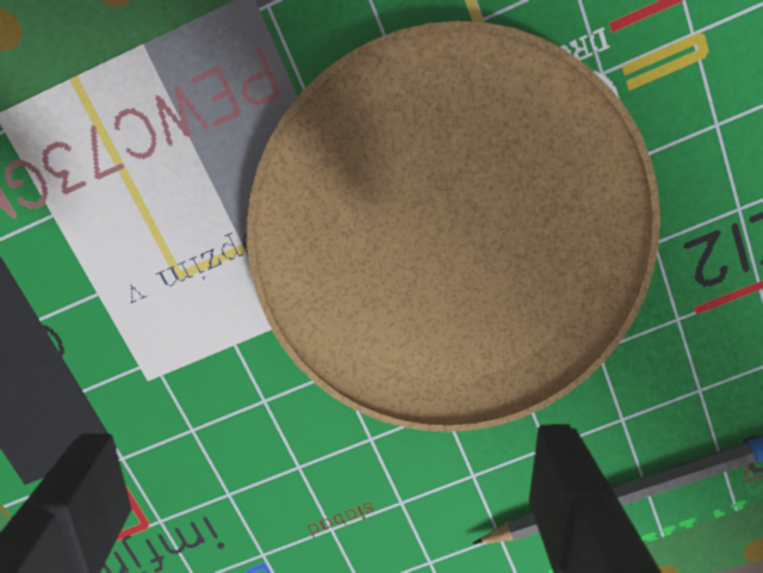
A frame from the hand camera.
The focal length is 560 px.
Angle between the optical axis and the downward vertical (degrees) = 14
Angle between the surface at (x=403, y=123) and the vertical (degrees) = 90
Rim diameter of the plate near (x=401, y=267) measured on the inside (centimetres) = 13
